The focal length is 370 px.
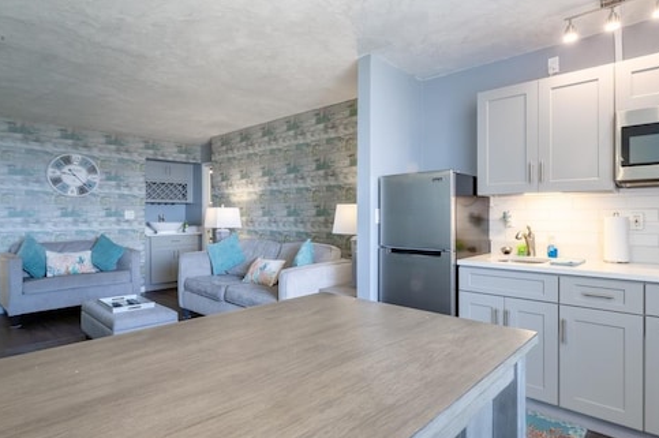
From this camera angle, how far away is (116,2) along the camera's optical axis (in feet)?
7.71

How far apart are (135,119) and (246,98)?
1.89m

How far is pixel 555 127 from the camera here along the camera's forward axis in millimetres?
2335

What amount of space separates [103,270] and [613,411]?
563cm

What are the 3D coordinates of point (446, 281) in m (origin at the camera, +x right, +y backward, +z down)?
(0.82, -2.49, 0.43)

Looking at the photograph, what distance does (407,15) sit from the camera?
230 centimetres

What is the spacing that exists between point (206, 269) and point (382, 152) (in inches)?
109

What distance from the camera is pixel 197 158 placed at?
22.8 ft

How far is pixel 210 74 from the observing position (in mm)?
3490

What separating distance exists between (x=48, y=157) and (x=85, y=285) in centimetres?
201

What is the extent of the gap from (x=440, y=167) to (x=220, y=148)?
425 centimetres

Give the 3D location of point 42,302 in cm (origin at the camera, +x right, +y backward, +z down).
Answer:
(-326, -460, 96)

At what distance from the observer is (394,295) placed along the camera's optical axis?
9.05 ft

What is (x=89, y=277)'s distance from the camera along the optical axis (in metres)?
4.89

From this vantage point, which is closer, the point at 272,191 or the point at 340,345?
the point at 340,345

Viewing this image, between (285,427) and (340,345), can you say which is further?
(340,345)

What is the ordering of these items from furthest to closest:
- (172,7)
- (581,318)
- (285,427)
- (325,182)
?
(325,182), (172,7), (581,318), (285,427)

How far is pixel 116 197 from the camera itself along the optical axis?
6093 mm

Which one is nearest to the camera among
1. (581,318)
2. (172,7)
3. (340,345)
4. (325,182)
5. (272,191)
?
(340,345)

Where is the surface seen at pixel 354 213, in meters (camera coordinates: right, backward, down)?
(0.25, -3.52, -0.05)

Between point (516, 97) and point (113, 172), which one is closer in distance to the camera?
point (516, 97)

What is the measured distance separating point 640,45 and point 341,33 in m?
1.98

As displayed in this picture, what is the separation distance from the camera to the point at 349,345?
1040 mm
